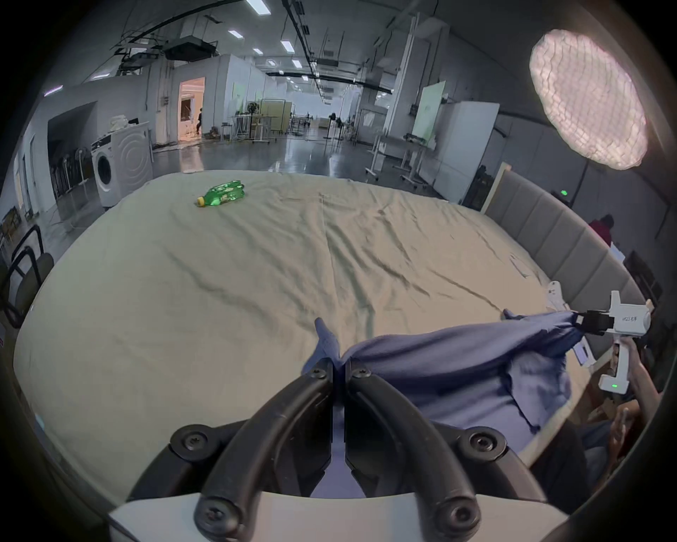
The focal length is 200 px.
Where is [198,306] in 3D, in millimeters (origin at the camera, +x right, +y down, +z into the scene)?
(-226, 57, 270)

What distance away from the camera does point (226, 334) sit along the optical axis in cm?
25.1

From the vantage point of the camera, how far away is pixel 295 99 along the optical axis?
15.575 ft

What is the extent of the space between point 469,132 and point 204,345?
11.933 ft

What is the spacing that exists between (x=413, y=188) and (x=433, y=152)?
44.99 inches

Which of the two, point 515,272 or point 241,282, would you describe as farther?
point 515,272

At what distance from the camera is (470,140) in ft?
7.015

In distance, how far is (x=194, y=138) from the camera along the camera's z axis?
14.878 ft

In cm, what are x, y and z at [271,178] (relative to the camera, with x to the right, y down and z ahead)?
(-28.8, -39.7, 77.0)

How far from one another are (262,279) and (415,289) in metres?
0.305

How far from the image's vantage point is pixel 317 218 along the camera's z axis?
21.54 inches

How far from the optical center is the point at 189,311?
0.260 meters

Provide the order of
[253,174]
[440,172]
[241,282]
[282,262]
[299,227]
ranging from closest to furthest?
[241,282] < [282,262] < [299,227] < [253,174] < [440,172]

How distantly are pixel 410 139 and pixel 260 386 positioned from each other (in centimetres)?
366.1

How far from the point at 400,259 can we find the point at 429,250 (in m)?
0.131

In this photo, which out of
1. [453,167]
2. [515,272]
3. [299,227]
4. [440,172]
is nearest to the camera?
[299,227]

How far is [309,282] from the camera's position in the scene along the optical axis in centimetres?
36.1

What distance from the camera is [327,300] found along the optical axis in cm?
33.8

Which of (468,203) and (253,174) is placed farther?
(468,203)

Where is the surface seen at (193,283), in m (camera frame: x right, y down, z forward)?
(-0.262, 0.021, 0.301)

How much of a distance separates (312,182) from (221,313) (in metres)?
0.684

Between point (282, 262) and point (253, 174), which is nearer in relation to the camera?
point (282, 262)

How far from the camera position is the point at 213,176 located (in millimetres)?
733
